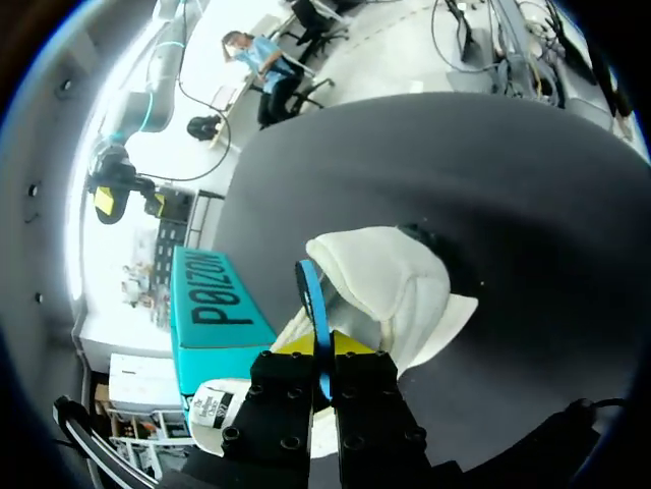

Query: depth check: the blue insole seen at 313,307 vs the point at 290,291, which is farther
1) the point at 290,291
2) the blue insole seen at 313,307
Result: 1) the point at 290,291
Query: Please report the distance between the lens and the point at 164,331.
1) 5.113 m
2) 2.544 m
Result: 2) 2.544 m
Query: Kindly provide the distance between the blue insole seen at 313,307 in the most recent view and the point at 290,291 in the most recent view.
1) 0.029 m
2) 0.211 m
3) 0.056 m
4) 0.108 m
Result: 2) 0.211 m
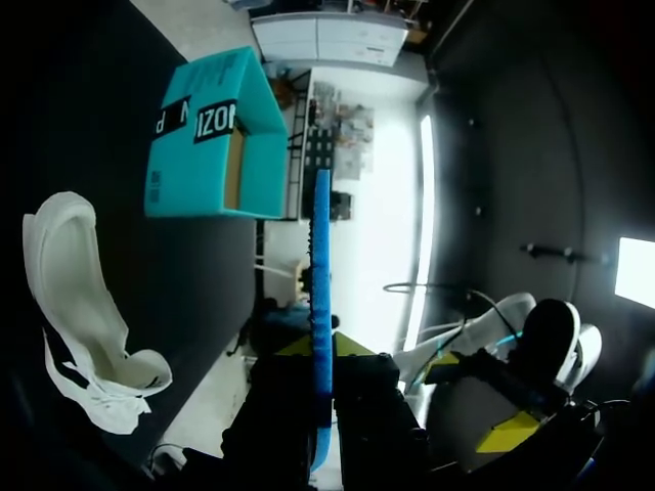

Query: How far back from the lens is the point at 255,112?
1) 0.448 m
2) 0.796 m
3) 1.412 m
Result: 1) 0.448 m
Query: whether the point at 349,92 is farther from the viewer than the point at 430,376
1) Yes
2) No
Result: 1) Yes
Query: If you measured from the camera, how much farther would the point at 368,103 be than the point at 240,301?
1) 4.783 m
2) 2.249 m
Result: 2) 2.249 m
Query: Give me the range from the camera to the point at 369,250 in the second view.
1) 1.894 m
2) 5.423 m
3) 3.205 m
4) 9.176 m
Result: 3) 3.205 m
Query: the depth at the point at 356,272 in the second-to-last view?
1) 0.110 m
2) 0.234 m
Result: 1) 0.110 m
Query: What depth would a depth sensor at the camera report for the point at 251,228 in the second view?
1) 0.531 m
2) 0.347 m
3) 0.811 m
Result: 3) 0.811 m
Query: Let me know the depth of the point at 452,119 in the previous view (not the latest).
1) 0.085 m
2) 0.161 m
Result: 2) 0.161 m
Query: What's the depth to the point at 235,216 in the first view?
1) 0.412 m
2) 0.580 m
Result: 2) 0.580 m
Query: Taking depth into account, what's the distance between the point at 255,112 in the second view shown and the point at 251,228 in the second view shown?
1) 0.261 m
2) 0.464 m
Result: 2) 0.464 m
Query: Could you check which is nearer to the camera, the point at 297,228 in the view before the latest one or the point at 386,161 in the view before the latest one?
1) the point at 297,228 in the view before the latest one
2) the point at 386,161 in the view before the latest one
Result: 2) the point at 386,161 in the view before the latest one
